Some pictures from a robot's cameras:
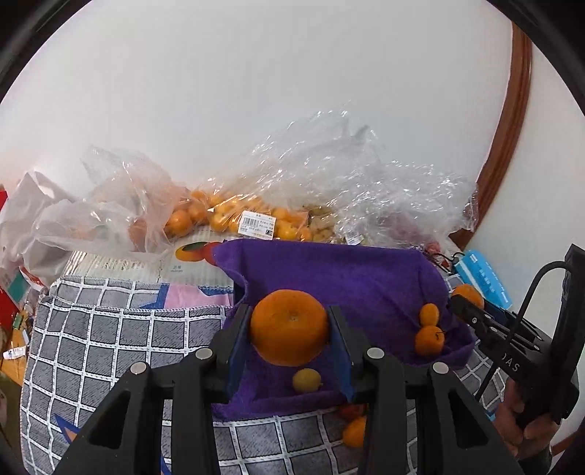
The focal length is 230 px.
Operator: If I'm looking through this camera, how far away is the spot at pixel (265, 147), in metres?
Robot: 0.296 m or so.
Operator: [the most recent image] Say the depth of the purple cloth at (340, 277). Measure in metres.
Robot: Roughly 0.322 m from the viewpoint.
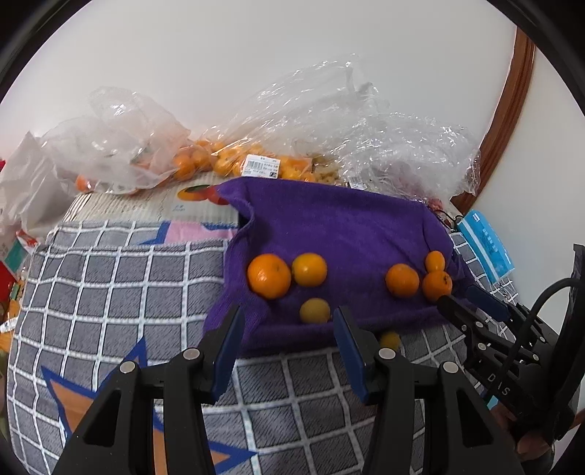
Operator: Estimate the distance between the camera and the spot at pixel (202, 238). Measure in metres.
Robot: About 0.239 m from the camera.
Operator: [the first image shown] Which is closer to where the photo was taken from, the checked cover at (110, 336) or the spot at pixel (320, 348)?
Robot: Going with the spot at pixel (320, 348).
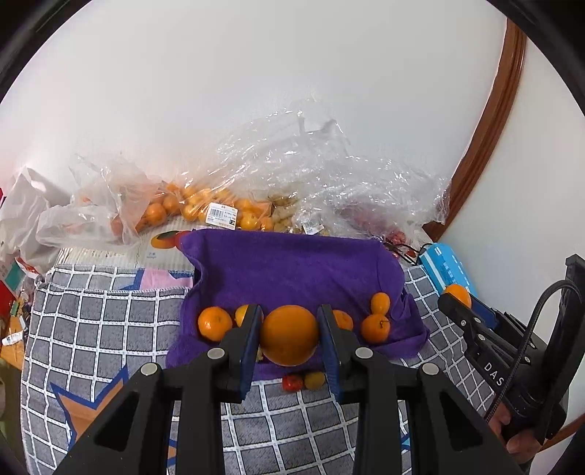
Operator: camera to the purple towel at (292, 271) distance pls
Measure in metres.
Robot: Close to 0.350 m.
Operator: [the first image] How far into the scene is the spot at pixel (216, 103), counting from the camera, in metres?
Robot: The spot at pixel (216, 103) sits about 0.290 m away.
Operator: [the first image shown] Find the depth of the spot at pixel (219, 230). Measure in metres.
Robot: 0.344 m or so.
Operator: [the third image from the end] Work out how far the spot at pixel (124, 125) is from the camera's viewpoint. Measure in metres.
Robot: Estimated at 0.264 m.
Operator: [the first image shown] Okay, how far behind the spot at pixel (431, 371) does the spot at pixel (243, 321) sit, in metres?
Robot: by 0.039 m
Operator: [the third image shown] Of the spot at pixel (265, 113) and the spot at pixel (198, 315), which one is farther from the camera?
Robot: It's the spot at pixel (265, 113).
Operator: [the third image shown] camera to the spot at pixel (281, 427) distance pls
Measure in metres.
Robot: Depth: 0.193 m.
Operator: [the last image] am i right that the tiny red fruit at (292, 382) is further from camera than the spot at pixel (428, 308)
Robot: No.
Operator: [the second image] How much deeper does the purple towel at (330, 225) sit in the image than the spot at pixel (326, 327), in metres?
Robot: 0.134 m, approximately.
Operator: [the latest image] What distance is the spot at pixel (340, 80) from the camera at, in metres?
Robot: 0.316 m.
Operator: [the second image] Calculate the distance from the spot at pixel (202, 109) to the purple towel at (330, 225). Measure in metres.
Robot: It's about 0.298 m.
